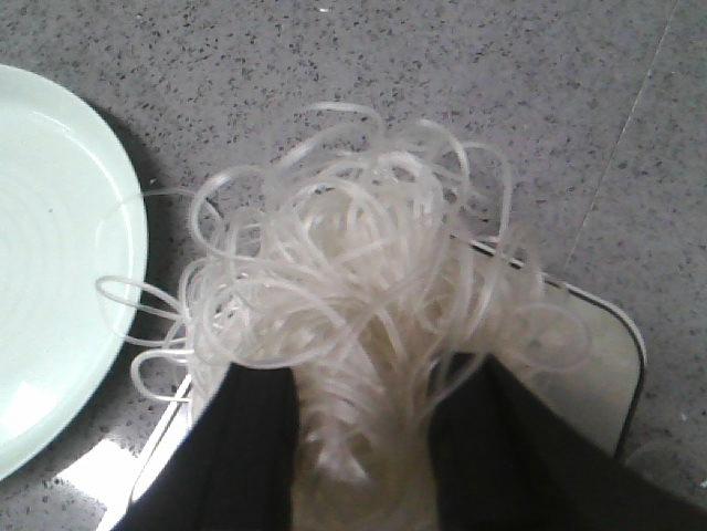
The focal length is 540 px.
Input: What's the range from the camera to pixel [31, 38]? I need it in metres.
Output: about 0.260 metres
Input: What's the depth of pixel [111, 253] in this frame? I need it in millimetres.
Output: about 216 millimetres
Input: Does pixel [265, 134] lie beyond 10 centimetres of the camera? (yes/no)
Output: yes
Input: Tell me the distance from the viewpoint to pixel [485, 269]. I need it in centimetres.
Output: about 14.6 centimetres
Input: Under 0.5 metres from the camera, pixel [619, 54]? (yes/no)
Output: yes
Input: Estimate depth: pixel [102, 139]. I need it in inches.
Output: about 8.9 inches
